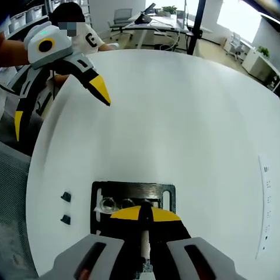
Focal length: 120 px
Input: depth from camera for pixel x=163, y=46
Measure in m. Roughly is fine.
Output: 1.52
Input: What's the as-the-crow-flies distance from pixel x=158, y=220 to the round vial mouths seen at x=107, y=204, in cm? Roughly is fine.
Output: 8
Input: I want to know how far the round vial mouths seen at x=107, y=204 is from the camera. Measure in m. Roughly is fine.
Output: 0.14
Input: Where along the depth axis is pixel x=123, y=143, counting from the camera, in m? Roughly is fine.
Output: 0.23
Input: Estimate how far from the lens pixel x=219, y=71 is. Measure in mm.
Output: 375
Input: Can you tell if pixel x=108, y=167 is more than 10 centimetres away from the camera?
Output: yes
